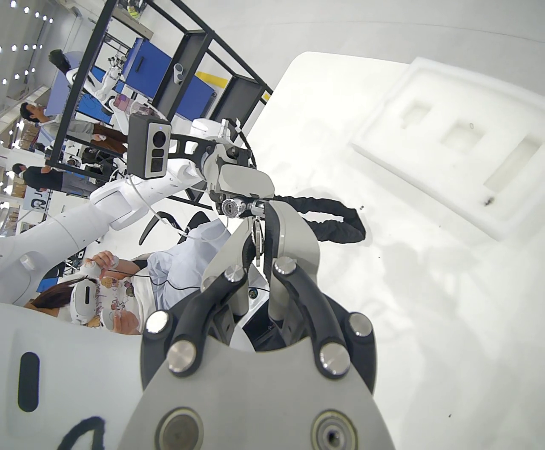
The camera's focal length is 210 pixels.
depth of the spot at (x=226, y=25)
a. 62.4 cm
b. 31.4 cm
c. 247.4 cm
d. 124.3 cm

c

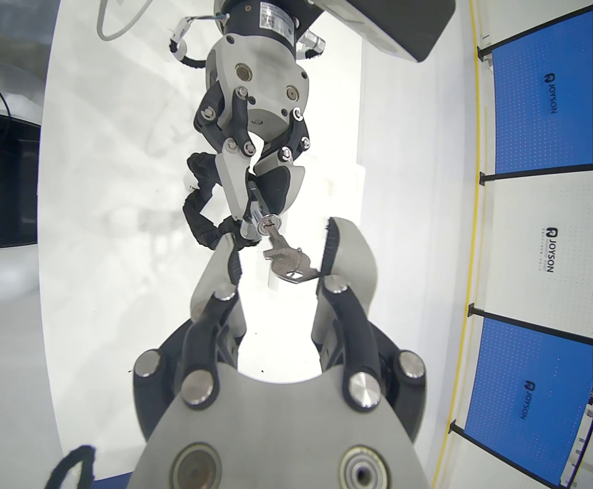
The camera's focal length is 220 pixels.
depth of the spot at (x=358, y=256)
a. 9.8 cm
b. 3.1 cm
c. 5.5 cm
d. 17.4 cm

a

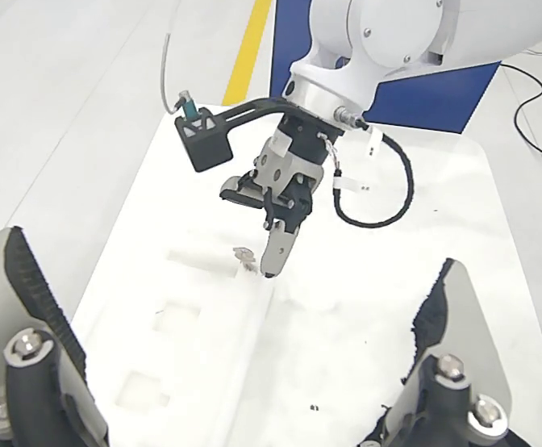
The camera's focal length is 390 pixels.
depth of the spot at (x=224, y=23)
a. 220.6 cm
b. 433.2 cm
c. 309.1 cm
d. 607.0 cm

a

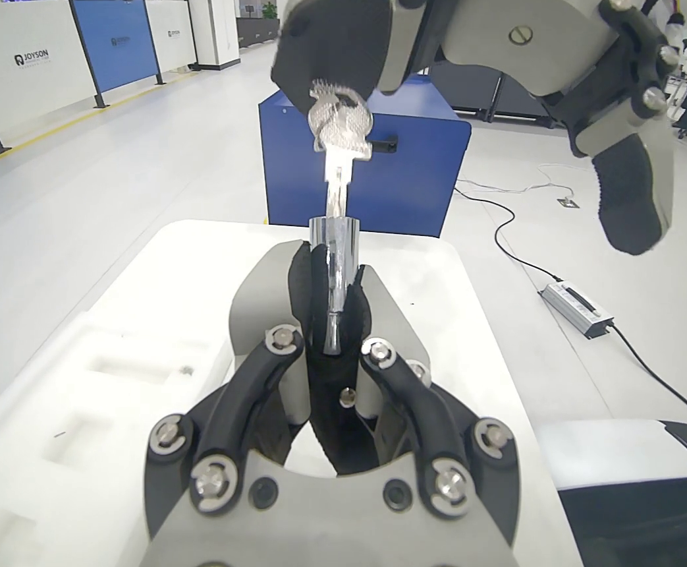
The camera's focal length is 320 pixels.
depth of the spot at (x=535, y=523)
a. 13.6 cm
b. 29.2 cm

b

